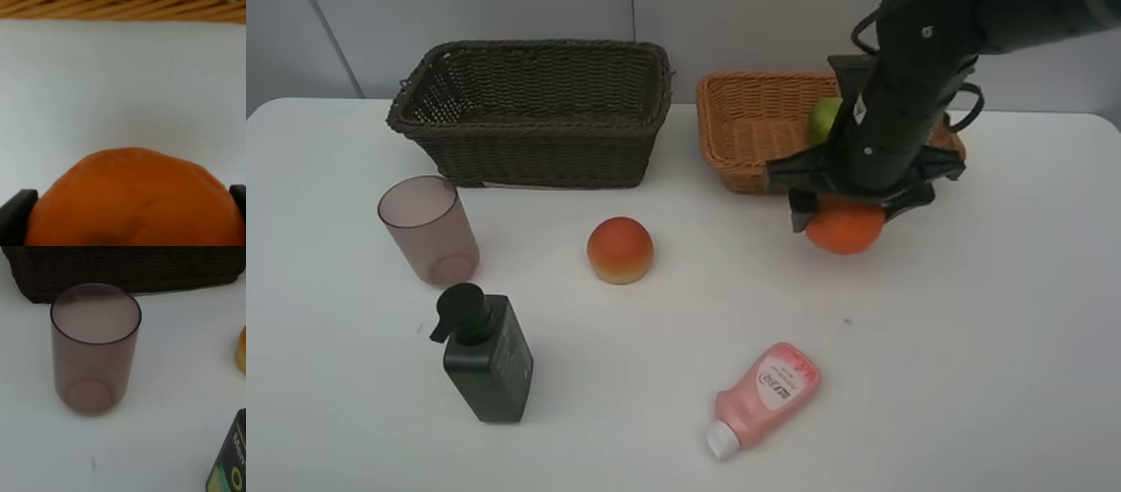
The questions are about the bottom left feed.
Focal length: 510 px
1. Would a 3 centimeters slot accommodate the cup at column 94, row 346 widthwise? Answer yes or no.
no
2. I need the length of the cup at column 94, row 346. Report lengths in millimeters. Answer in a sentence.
The longest visible dimension of the cup at column 94, row 346 is 106 millimeters.
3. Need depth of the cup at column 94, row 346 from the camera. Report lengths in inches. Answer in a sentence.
The cup at column 94, row 346 sits 13.9 inches from the camera.
